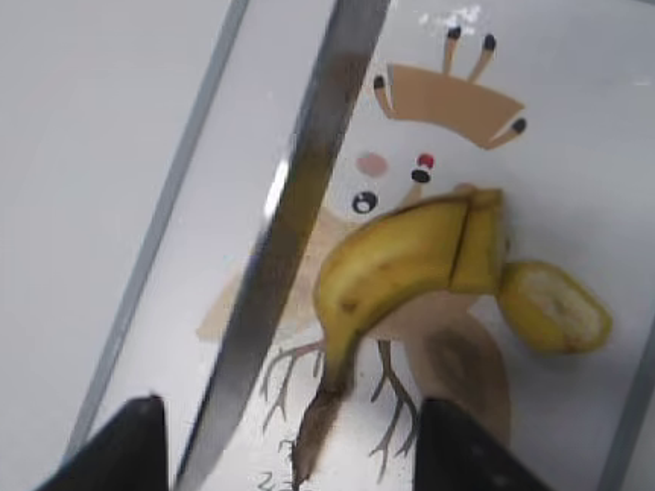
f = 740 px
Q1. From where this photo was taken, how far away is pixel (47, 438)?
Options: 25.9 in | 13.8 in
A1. 13.8 in

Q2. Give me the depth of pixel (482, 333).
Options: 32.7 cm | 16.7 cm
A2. 32.7 cm

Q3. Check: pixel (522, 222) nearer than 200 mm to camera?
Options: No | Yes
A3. No

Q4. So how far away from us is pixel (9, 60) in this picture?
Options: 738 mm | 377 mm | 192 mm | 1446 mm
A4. 377 mm

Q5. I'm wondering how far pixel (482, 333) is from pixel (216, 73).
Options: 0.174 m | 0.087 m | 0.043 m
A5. 0.174 m

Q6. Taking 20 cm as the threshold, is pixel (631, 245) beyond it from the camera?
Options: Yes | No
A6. Yes

